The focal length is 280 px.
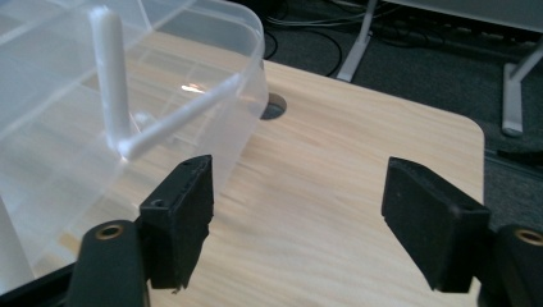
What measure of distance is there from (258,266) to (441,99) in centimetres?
144.9

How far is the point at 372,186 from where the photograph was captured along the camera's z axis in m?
0.28

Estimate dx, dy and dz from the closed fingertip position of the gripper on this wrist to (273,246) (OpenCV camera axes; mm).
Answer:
(-7, 73, 135)

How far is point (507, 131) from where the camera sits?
1.17 metres

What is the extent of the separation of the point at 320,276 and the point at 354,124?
0.18 meters

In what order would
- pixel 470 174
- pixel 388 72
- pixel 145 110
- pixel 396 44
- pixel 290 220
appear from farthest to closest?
pixel 396 44 → pixel 388 72 → pixel 145 110 → pixel 470 174 → pixel 290 220

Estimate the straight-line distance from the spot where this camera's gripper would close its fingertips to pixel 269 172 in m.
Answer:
0.18

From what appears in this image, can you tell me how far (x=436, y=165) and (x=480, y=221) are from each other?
0.26 meters

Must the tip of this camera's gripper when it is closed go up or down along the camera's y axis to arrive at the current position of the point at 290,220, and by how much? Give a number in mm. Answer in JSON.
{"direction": "down", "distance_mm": 54}

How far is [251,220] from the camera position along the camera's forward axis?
262 mm

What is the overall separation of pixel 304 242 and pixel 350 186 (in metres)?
0.08

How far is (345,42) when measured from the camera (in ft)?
5.37

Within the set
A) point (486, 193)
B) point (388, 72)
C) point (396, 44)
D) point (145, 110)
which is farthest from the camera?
point (396, 44)

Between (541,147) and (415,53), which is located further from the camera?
(415,53)

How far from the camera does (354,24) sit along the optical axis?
1.74 meters

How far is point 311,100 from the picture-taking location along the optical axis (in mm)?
357

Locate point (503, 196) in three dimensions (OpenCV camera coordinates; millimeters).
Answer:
(844, 151, 997)

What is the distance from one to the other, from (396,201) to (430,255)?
0.068 ft

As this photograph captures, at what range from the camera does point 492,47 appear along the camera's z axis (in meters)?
1.59

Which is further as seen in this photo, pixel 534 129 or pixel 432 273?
pixel 534 129

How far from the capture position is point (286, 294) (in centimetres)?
22.4

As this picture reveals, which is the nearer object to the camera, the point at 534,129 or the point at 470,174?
the point at 470,174

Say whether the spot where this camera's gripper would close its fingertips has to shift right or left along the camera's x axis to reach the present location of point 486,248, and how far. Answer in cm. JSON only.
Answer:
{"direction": "right", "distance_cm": 4.2}

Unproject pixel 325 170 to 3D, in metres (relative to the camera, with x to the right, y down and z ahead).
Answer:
(0.058, 0.017, 0.294)

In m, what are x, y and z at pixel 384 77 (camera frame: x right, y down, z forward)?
(0.599, -0.406, 1.451)

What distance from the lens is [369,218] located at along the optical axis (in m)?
0.26

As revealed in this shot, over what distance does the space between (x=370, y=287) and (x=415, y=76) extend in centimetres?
150.2
